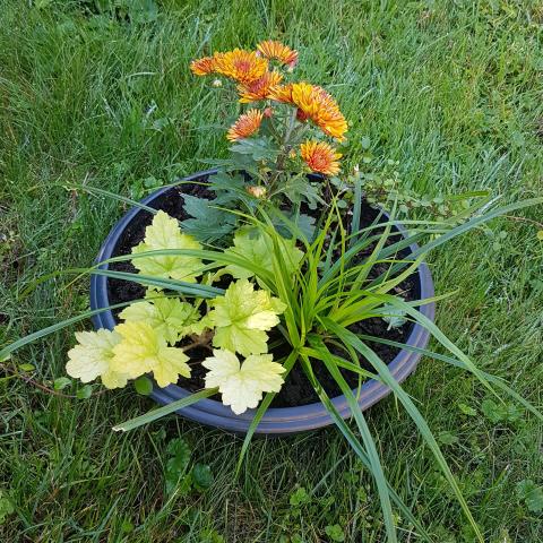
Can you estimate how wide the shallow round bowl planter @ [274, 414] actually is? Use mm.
311 mm
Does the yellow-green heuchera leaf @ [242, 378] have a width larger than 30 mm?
yes
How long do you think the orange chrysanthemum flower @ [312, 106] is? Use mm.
78 mm
